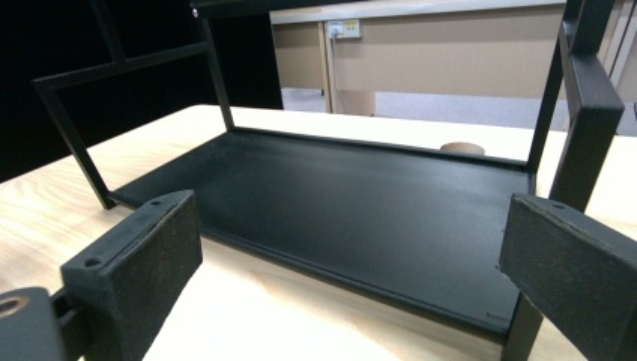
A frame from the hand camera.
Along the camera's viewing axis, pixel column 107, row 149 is 46 centimeters out.
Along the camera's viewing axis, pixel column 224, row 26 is 125 centimeters out.
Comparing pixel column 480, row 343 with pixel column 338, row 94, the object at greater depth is pixel column 338, row 94.
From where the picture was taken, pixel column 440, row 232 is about 22 centimeters away.
